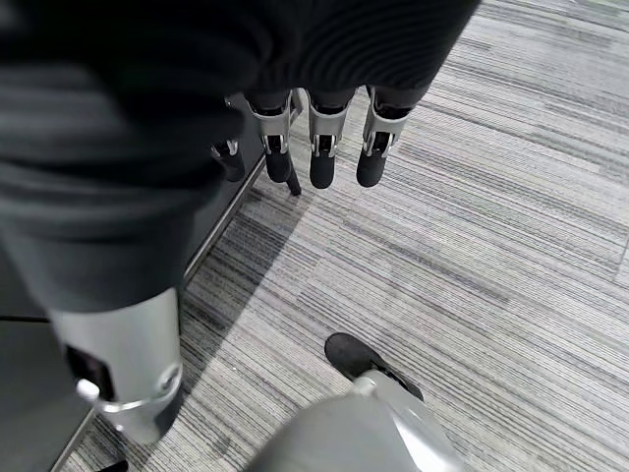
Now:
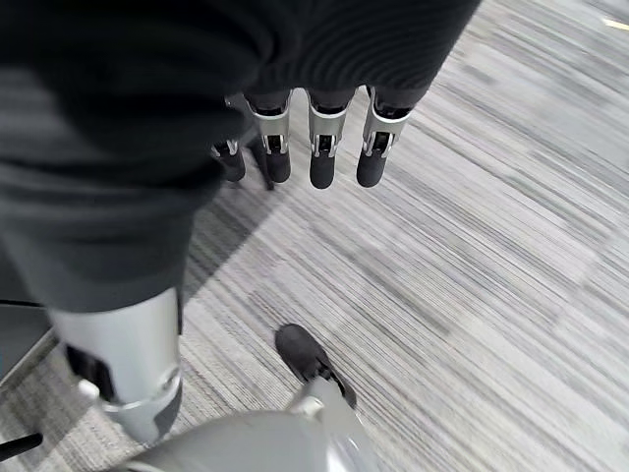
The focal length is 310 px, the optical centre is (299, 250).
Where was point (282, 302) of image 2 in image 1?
[330, 298]
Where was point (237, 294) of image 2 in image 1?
[286, 298]
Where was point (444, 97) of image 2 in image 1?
[445, 72]
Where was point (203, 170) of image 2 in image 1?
on the gripper
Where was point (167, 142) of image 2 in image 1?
on the gripper
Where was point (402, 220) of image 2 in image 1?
[433, 198]
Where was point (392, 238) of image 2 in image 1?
[427, 217]
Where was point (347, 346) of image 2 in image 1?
[404, 331]
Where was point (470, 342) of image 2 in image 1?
[531, 305]
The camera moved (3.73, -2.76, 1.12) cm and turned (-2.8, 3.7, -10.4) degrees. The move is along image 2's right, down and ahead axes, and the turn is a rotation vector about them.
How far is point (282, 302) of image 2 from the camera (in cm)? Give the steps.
Same point in image 1: (330, 298)
Lens distortion: small
Corrected for the turn = (330, 298) rotated by (2.8, -3.7, 10.4) degrees = (302, 285)
Disparity in x = 302 - 282 = 20 px
Pixels from centre = 302 - 299 = 3 px
Depth = (focal length × move right - pixels from centre × move ahead) / disparity = (310 × 3.73 - 3 × 1.12) / 20 = (1156.3 - 3.36) / 20 = 1152.94 / 20 = 57.6 cm
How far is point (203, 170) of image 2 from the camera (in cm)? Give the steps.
Same point in image 1: it moves with the camera, so can't triangulate
Depth by eye ≈ 6.4 cm
